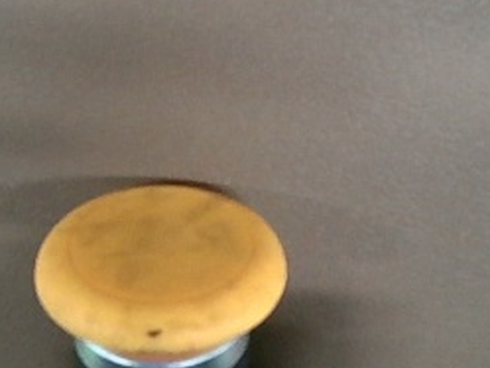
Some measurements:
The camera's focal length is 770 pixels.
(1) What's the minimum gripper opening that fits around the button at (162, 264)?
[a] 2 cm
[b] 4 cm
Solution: [b] 4 cm
